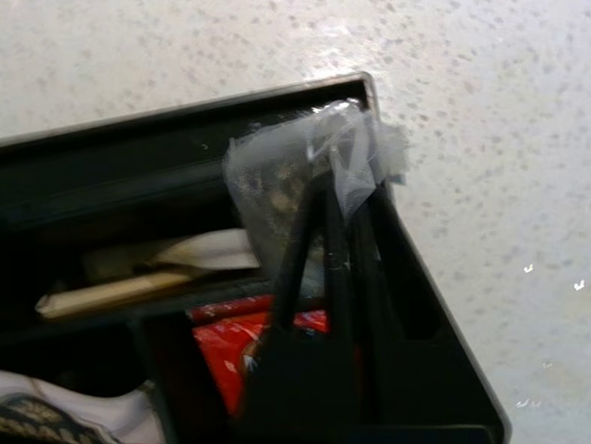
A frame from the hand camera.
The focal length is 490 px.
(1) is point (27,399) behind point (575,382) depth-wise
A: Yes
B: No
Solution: B: No
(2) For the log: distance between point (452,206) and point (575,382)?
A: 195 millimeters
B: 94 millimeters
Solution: B: 94 millimeters
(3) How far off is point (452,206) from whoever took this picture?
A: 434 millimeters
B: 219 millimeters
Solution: B: 219 millimeters
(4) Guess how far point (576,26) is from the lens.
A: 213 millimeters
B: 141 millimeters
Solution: A: 213 millimeters
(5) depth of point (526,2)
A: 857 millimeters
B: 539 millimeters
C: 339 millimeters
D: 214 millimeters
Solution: D: 214 millimeters
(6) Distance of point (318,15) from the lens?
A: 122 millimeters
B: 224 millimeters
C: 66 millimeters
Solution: B: 224 millimeters
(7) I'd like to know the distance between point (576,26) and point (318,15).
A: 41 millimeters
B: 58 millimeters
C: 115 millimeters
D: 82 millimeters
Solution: C: 115 millimeters
